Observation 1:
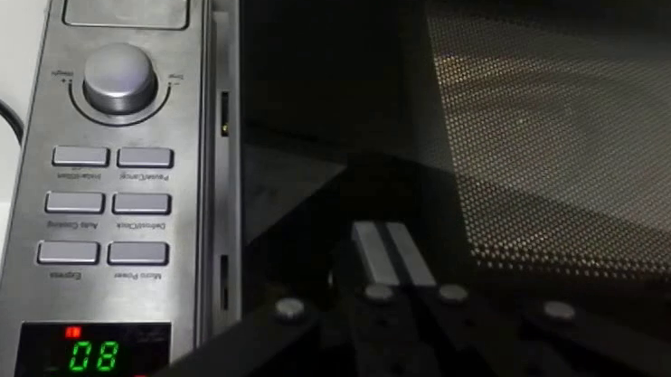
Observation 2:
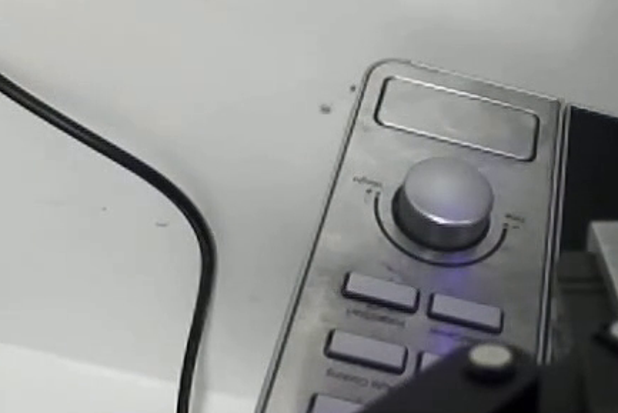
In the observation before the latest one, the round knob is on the left.
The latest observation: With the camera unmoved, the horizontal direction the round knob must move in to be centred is left.
